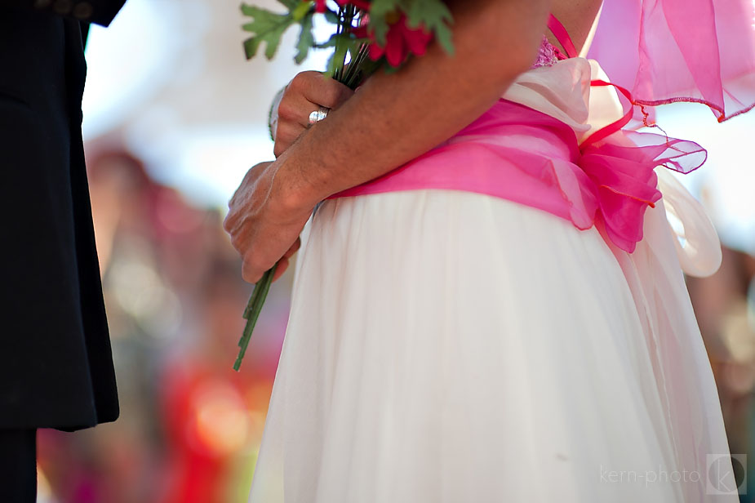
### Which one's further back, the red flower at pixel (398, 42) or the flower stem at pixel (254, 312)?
The flower stem

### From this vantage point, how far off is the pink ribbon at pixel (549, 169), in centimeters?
99.1 centimetres

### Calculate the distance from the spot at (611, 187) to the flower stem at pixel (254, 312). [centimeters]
42.6 centimetres

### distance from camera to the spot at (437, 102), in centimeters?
92.8 centimetres

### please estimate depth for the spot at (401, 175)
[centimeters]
100.5 centimetres

